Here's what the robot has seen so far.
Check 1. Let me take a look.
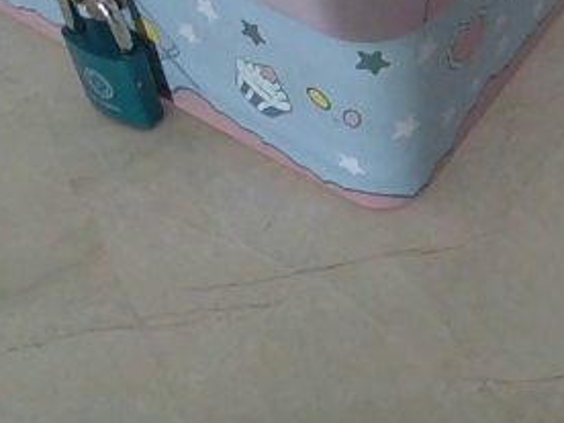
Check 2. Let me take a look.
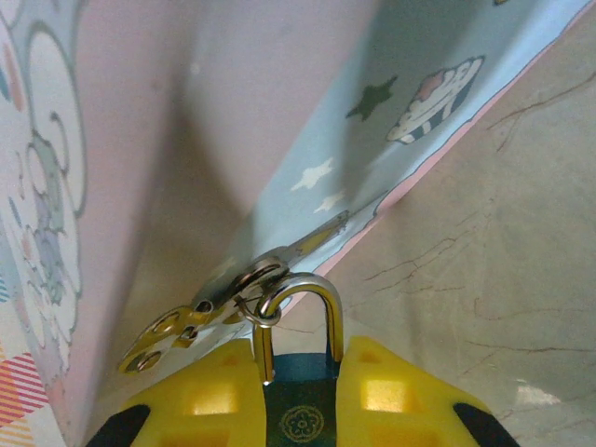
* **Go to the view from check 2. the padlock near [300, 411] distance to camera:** 8.2 centimetres
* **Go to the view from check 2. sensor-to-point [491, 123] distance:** 7.7 centimetres
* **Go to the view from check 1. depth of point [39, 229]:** 20.8 centimetres
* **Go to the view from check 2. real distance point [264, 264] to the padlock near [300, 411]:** 3.5 centimetres
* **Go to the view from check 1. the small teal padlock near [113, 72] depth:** 20.7 centimetres
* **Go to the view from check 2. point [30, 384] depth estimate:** 55.4 centimetres
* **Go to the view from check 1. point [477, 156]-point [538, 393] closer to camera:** point [538, 393]
